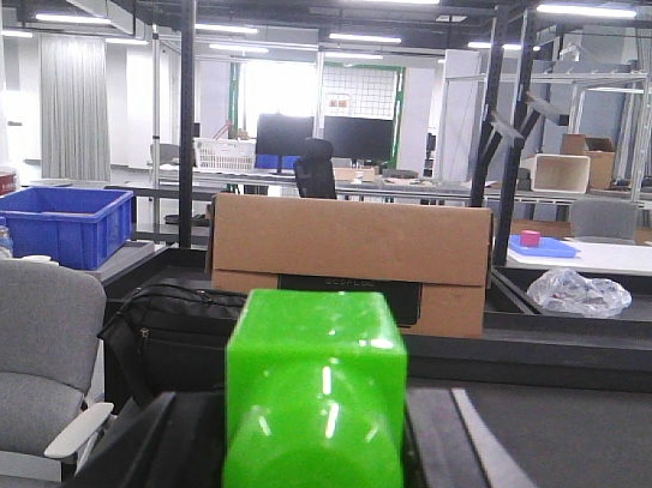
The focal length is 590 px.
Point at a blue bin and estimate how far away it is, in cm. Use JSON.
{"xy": [77, 227], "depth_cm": 152.6}
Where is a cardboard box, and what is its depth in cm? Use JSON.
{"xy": [418, 254], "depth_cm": 96.9}
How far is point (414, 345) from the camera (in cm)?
97.5
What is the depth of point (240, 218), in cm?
96.3
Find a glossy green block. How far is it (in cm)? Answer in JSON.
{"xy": [317, 359], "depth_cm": 9.0}
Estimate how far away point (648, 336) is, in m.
1.27
